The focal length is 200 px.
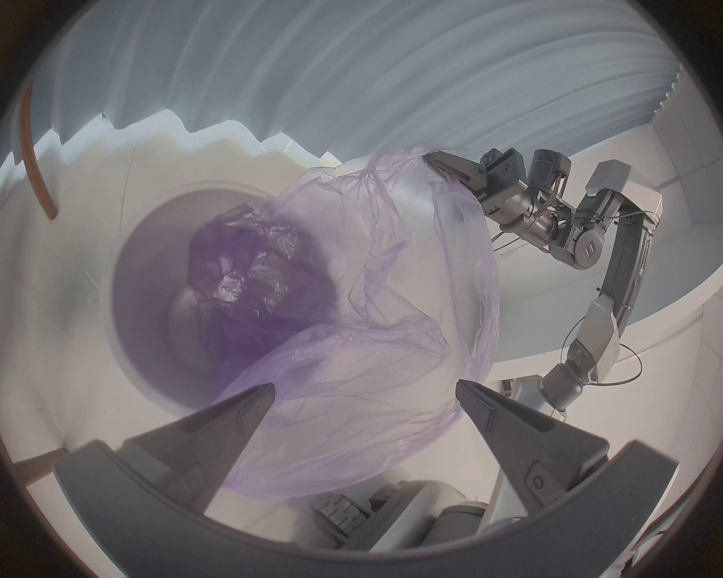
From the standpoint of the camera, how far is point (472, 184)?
0.596 ft

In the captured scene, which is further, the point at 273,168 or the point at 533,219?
the point at 273,168

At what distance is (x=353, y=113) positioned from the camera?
0.488 m

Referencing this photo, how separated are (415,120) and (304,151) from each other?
430 mm

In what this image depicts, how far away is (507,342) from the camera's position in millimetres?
1045

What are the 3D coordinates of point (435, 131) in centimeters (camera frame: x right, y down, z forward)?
(31.8, -68.4, 66.6)

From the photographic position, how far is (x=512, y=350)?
0.950 m

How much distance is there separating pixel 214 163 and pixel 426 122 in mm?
762

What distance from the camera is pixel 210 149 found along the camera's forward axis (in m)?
0.367

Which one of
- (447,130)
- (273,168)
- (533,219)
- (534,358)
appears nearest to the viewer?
(533,219)

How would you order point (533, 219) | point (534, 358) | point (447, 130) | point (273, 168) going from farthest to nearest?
point (534, 358) → point (447, 130) → point (273, 168) → point (533, 219)

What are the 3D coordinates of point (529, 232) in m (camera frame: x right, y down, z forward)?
(0.215, -0.074, 0.198)

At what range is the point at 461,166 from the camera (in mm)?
172

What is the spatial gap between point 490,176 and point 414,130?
71.4cm

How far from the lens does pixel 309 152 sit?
0.614m

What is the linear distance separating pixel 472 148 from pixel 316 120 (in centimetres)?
80.9

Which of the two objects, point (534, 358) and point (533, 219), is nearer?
point (533, 219)

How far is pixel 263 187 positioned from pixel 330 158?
1.274ft

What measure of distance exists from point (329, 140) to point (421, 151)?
58.5 cm

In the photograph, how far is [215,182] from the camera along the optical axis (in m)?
0.367

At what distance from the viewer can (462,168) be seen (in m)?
0.172

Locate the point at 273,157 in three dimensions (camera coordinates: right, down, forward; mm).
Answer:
(-281, -423, 516)
